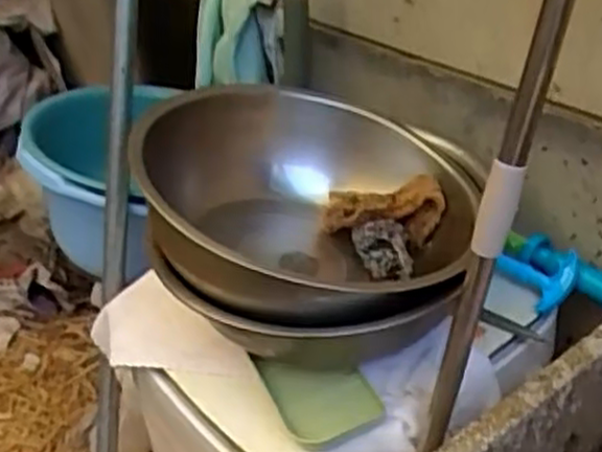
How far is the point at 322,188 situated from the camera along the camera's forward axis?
0.94 meters

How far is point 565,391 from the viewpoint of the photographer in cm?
68.4

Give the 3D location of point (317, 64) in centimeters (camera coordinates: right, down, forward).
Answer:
(2.3, -21.9, 109.2)

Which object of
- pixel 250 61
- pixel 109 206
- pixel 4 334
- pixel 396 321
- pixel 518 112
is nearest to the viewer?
pixel 518 112

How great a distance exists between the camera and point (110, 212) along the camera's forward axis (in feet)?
3.46

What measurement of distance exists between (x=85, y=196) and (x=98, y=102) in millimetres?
221

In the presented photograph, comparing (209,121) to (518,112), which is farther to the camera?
(209,121)

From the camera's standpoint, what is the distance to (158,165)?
0.89m

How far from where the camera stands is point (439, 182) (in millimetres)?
890

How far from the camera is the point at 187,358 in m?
0.89

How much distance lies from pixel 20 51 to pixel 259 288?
1.52 meters

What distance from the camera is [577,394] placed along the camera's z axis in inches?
27.66

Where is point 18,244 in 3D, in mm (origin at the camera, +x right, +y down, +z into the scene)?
(-667, 45, 1976)

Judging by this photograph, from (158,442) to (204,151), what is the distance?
360mm

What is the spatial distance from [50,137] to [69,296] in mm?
953

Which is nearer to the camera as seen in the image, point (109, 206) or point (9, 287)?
point (109, 206)

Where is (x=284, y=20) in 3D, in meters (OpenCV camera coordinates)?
(-0.021, -0.279, 1.102)

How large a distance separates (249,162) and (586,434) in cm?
47.5

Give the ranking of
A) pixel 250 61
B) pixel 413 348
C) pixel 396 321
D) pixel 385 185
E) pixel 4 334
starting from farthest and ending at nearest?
pixel 4 334 → pixel 250 61 → pixel 385 185 → pixel 413 348 → pixel 396 321

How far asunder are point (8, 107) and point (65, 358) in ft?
2.04

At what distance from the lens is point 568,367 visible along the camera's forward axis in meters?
0.69

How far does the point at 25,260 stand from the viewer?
6.497ft

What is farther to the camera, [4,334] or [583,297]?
[4,334]
